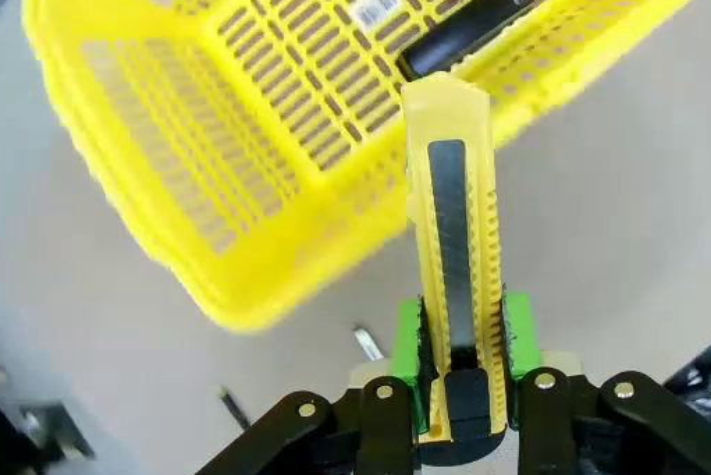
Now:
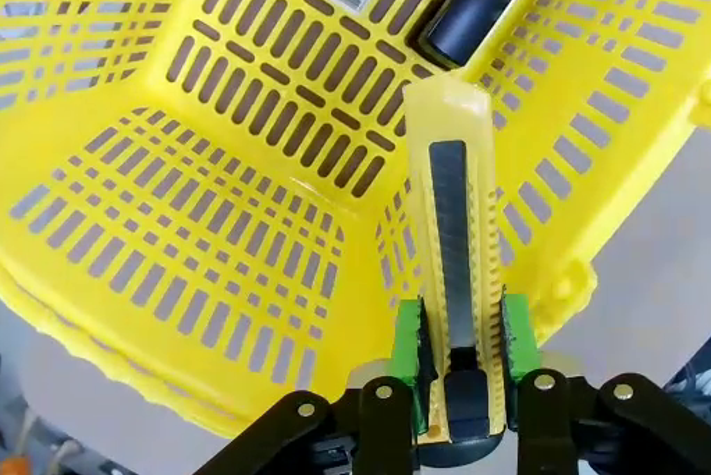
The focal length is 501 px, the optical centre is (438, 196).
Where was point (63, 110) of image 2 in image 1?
[139, 10]
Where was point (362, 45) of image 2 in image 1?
[363, 54]
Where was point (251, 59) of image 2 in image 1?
[281, 38]
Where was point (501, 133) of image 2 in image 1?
hidden
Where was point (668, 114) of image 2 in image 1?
[516, 96]
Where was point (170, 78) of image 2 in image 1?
[220, 31]
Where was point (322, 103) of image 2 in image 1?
[319, 87]
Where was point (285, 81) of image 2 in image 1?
[300, 62]
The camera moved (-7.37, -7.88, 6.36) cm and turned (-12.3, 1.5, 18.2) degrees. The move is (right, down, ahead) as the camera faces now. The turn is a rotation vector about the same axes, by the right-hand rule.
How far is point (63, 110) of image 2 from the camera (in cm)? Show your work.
In image 1: (139, 10)
Lens distortion: too large to triangulate
Depth by eye ≈ 21.8 cm
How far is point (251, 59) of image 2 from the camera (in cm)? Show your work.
In image 1: (281, 38)
Lens distortion: too large to triangulate
Depth by eye ≈ 30.8 cm
